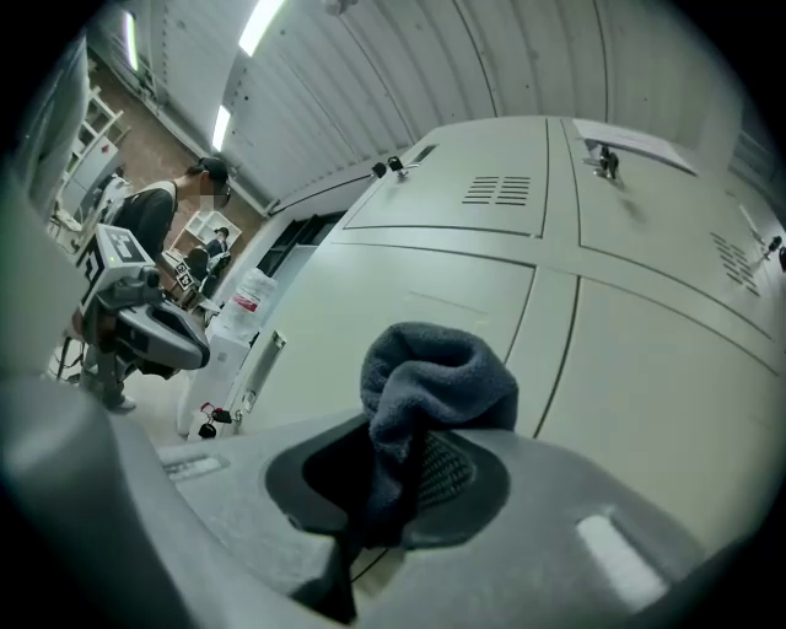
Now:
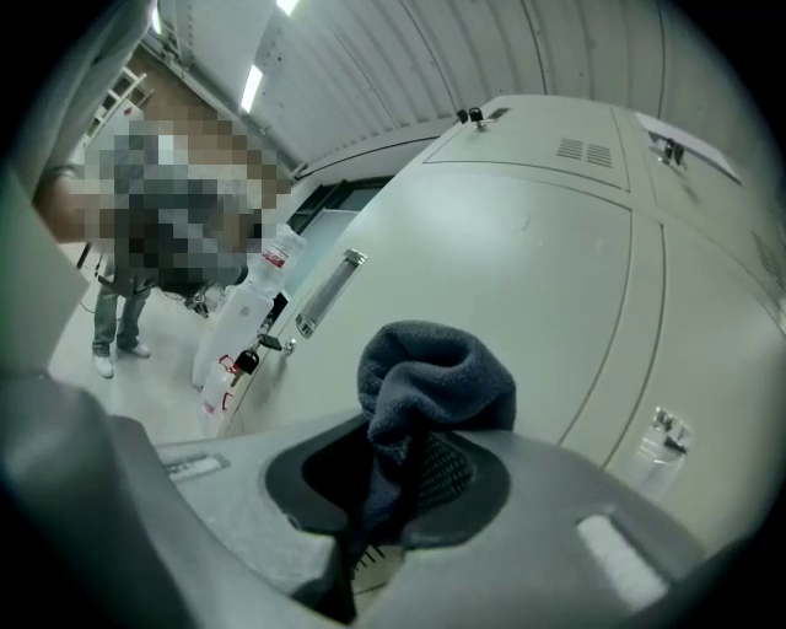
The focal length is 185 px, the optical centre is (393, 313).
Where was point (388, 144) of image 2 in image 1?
[352, 178]
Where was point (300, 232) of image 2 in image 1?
[273, 272]
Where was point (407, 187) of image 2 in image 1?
[328, 255]
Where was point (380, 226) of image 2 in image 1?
[299, 306]
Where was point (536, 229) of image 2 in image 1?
[412, 316]
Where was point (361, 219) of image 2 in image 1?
[290, 294]
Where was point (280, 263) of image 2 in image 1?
[253, 307]
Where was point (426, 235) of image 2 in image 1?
[327, 322]
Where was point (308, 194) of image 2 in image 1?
[282, 230]
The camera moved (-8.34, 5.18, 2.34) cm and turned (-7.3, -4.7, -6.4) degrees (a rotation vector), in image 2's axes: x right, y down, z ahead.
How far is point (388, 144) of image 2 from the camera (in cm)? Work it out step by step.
Match in image 1: (352, 178)
Lens distortion: too large to triangulate
Depth by eye ≈ 158.3 cm
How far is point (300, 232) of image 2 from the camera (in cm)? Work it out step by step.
Match in image 1: (273, 272)
Lens distortion: too large to triangulate
Depth by eye ≈ 248.0 cm
